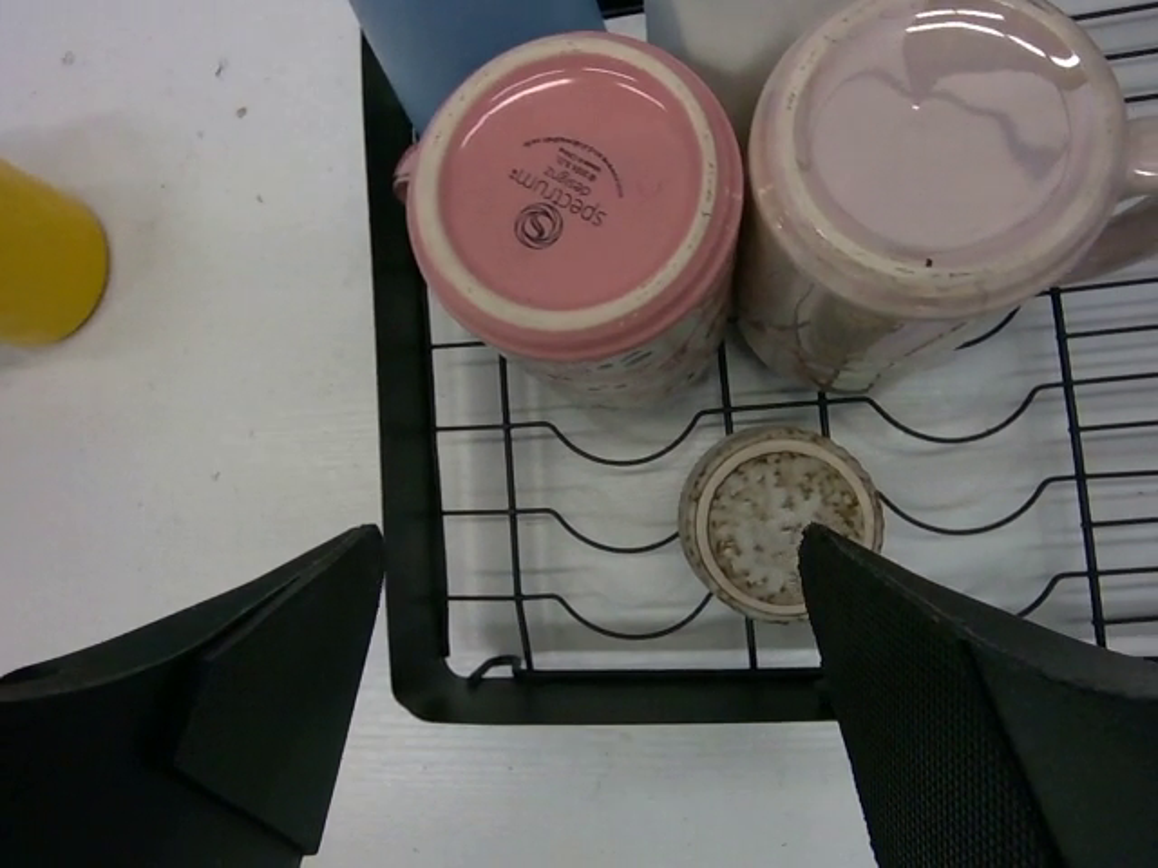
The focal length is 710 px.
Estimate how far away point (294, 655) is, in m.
0.11
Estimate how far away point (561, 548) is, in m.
0.31
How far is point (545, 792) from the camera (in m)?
0.31
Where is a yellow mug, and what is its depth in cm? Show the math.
Position in the image: (55, 252)
Opposite edges: (54, 190), (54, 340)
Size in the image = 340 - 190 = 150 px
Real size ~ 7.1 cm
Distance = focal length * real size / size in the image = 710 * 7.1 / 150 = 33.6 cm
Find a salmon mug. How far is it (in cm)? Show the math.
Position in the image: (572, 181)
Opposite edges: (497, 348), (686, 70)
Size in the image = sqrt((686 - 497)**2 + (348 - 70)**2) = 336 px
Real size ~ 8.1 cm
Distance = focal length * real size / size in the image = 710 * 8.1 / 336 = 17.1 cm
